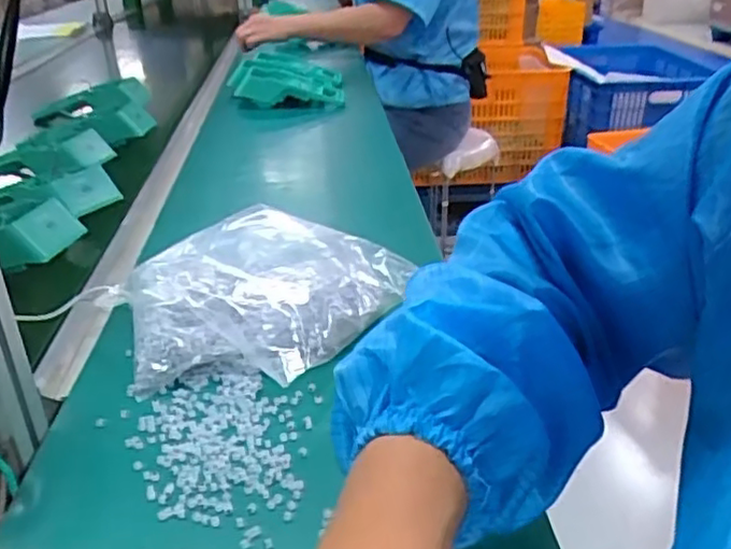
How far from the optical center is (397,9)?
1563mm

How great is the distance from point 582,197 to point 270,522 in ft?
0.790

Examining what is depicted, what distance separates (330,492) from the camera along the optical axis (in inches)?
15.71

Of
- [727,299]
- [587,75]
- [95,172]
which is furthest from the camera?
[587,75]

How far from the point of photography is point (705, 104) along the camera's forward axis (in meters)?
0.280

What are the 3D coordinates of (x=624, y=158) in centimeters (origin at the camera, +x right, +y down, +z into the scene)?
(11.3, -5.1, 29.8)

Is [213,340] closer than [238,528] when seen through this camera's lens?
No

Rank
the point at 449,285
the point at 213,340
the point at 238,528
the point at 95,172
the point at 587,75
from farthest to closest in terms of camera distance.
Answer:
the point at 587,75, the point at 95,172, the point at 213,340, the point at 238,528, the point at 449,285

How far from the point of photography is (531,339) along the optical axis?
0.282m

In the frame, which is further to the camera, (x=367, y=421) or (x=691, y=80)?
(x=691, y=80)

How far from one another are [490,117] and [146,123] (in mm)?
1518

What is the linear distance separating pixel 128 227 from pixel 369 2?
1.033 m

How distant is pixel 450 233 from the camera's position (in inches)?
85.68

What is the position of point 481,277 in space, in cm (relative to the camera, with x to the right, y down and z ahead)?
(5.3, 0.1, 31.1)

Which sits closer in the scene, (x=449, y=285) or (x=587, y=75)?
(x=449, y=285)

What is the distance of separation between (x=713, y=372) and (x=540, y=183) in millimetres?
115

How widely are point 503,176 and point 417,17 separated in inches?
37.50

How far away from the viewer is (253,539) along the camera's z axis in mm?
370

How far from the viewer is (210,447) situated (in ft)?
1.416

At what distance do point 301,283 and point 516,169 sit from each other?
6.612 feet

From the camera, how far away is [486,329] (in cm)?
28.2

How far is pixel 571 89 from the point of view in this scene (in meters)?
2.291

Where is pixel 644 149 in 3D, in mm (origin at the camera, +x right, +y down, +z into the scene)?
(119, -54, 291)
